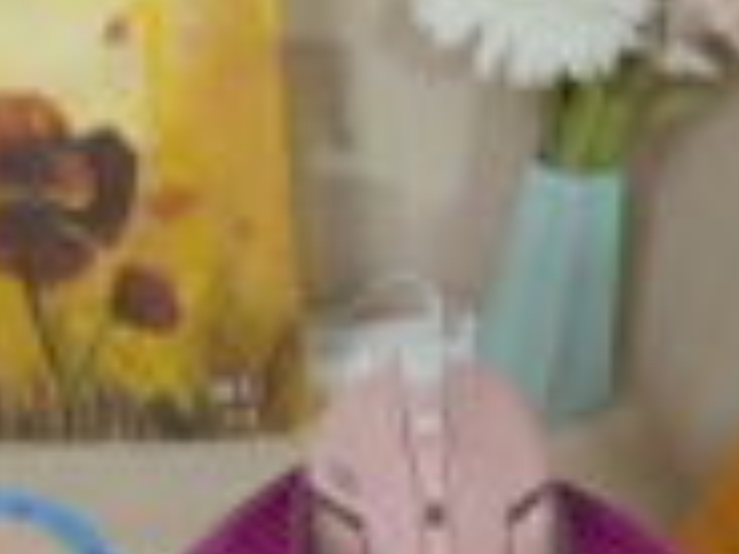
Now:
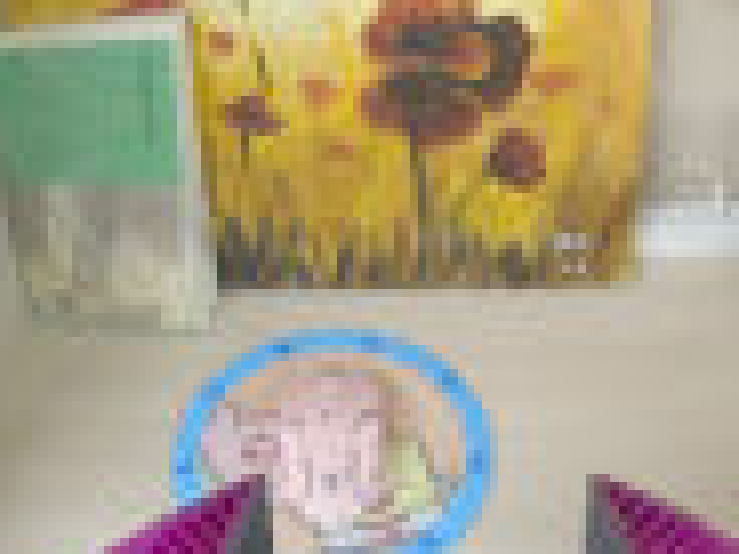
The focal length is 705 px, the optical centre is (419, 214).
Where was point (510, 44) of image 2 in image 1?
[110, 162]
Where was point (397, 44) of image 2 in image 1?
out of view
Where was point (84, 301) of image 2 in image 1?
out of view
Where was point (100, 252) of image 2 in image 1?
out of view
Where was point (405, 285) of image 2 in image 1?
[59, 439]
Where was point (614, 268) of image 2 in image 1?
[290, 416]
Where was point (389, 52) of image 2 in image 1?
out of view
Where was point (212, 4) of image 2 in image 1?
out of view
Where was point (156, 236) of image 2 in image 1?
out of view
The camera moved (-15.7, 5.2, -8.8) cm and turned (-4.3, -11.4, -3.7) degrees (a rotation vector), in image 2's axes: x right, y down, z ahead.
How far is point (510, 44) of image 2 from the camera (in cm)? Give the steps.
Same point in image 1: (110, 162)
Lens distortion: too large to triangulate
Estimated depth ≈ 48.0 cm
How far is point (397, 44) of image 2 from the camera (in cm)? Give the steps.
Same point in image 1: out of view, so can't triangulate
Estimated depth ≈ 48.4 cm
